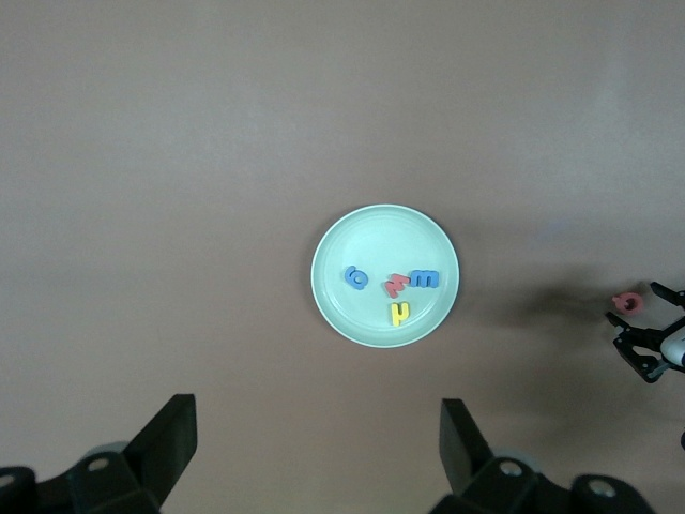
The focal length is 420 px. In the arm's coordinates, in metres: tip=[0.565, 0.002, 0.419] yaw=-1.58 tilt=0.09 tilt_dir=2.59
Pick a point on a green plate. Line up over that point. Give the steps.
Green plate: at (381, 240)
Spot straight below the gripper: (352, 257)
Gap right in the image ≈ 0.041 m
Gap up in the image ≈ 0.023 m
Image right, in the arm's axes = (cos(yaw), sin(yaw)) = (cos(-1.58), sin(-1.58)) = (-0.009, -1.000)
Image up, in the arm's axes = (-sin(yaw), cos(yaw)) = (1.000, -0.009)
Move = gap right · image right + gap up · image up = 0.041 · (-0.009, -1.000) + 0.023 · (1.000, -0.009) = (0.023, -0.041) m
Target = tip + move = (0.565, 0.002) + (0.023, -0.041) = (0.588, -0.039) m
Length of the move = √(0.023² + (-0.041)²) = 0.047 m
Lined up before the move (within 0.02 m)? 0.047 ≥ 0.02, so no
